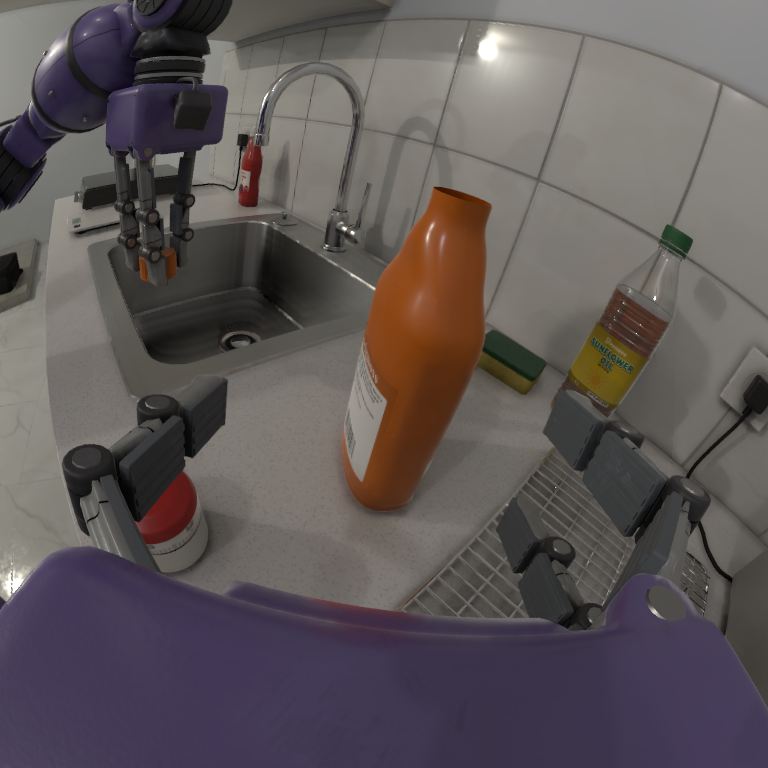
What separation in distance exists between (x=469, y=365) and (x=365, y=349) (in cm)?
7.7

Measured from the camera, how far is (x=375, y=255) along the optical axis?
736 mm

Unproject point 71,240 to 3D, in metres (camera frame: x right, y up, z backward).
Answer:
(-0.681, 0.313, -0.562)

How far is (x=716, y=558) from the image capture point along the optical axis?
0.297 metres

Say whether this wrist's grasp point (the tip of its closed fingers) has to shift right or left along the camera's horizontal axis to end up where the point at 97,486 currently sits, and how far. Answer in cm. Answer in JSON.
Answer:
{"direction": "left", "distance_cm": 6.5}

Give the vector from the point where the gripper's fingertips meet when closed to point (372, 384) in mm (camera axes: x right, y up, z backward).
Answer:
(-6, 21, -85)

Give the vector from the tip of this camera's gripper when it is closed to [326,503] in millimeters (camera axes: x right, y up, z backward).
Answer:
(-46, -75, -140)

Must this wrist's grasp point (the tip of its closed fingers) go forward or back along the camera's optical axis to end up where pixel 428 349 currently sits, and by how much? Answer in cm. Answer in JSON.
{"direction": "forward", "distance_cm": 4.3}

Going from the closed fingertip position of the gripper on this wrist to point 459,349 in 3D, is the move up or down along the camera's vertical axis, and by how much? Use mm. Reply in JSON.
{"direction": "up", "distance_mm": 39}

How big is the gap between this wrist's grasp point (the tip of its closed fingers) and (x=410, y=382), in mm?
63

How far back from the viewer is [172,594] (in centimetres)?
2.5

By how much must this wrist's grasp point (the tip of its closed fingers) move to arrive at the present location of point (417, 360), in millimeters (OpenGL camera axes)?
(18, 33, -48)

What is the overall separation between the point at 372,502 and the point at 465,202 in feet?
0.716

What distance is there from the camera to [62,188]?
2.258 m

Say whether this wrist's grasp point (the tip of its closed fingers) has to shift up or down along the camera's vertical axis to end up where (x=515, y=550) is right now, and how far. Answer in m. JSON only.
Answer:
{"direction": "down", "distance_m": 0.049}

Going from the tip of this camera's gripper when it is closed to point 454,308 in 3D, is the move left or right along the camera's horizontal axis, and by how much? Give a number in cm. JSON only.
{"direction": "right", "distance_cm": 3.7}

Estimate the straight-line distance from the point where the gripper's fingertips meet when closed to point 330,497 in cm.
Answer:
16.7

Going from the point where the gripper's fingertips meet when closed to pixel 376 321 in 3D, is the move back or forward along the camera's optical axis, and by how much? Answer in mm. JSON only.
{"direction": "forward", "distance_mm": 78}

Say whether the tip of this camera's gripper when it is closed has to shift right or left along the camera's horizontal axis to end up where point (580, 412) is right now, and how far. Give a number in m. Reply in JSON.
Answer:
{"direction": "right", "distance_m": 0.071}

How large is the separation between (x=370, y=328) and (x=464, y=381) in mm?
71
